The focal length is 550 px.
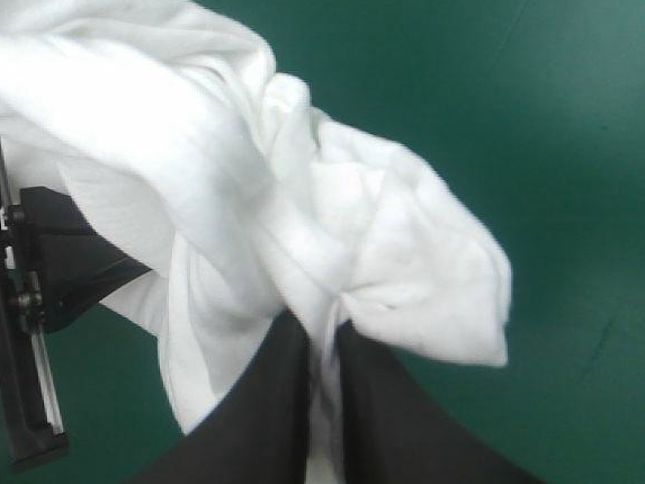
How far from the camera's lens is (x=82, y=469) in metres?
0.381

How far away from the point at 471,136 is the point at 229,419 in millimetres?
149

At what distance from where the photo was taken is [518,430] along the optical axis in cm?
21.2

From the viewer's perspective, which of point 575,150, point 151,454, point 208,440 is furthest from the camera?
point 151,454

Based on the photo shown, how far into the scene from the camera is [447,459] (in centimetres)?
6.9

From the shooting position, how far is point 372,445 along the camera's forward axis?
74 millimetres

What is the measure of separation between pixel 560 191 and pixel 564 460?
0.314 ft

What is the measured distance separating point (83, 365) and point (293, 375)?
30.8cm

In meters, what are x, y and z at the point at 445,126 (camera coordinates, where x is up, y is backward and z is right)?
(0.042, -0.203, 0.045)

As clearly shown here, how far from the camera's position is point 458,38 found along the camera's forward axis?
0.633 ft

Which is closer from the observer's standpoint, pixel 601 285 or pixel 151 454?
pixel 601 285

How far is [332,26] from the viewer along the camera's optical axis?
8.62 inches

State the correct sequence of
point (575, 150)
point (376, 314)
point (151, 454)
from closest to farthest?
point (376, 314)
point (575, 150)
point (151, 454)

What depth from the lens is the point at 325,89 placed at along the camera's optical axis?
22.7 cm

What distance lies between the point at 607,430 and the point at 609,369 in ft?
0.071

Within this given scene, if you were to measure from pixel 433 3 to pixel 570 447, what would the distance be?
16.3 centimetres

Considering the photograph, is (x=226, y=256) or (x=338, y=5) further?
(x=338, y=5)

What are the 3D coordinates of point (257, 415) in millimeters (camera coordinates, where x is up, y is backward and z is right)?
(-24, -81, -9)

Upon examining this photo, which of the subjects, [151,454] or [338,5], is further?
[151,454]

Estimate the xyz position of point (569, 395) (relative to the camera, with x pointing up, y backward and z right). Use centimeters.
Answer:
(-5.3, -19.9, 8.5)

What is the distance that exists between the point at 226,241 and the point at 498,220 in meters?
0.113

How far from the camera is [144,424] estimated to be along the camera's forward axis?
1.099 feet

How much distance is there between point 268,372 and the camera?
93 mm
